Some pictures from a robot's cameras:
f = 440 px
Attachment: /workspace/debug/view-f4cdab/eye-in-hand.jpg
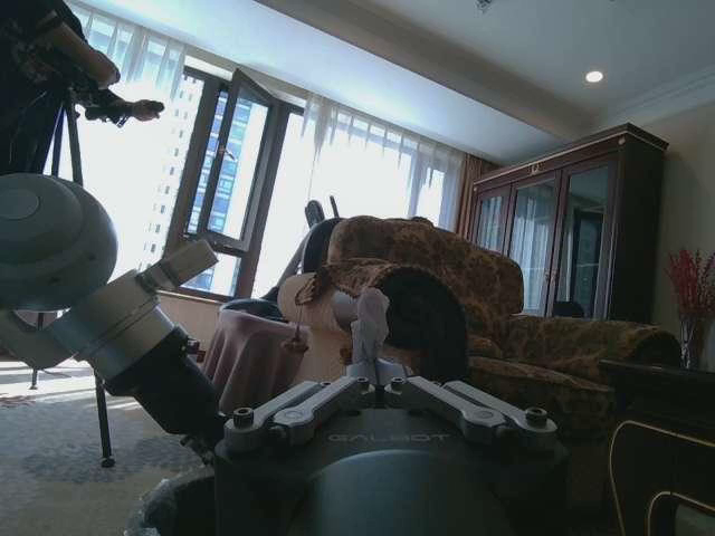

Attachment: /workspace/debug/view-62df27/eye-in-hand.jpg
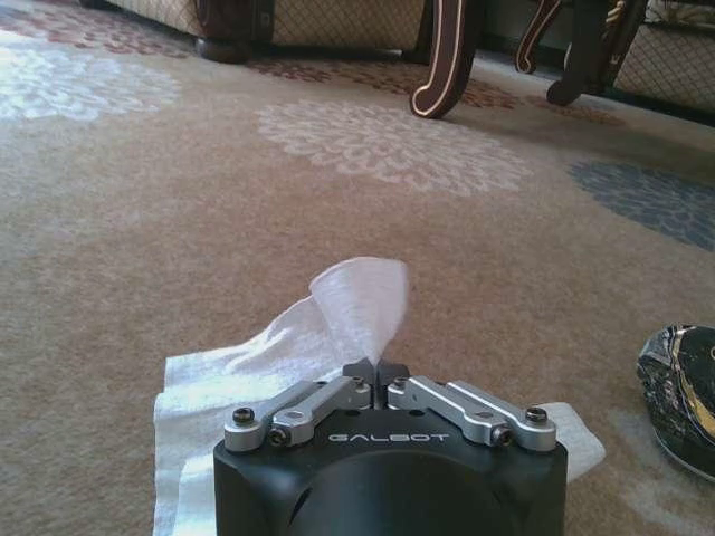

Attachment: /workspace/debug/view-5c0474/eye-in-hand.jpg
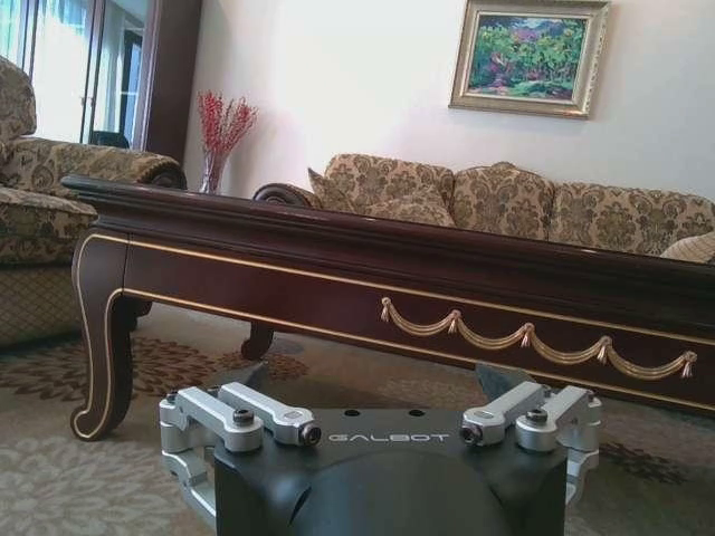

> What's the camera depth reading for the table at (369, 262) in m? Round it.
0.7 metres
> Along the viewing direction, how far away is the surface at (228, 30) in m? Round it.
3.0 metres
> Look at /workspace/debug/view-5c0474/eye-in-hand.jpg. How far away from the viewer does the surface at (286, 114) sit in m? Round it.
2.9 metres
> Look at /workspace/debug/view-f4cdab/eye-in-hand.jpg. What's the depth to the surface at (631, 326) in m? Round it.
1.5 metres
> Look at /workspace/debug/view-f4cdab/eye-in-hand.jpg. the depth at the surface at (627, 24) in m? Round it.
2.6 metres
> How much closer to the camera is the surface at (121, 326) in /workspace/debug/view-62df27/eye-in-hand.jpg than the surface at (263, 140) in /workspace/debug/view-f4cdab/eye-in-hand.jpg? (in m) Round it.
3.5 metres
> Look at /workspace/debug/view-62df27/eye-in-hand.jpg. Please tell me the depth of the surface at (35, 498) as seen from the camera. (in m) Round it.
0.2 metres
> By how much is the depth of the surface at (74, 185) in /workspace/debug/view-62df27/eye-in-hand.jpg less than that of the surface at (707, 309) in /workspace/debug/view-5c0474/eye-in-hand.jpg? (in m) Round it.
0.2 metres
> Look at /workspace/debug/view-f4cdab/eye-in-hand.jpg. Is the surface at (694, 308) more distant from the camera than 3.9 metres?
no
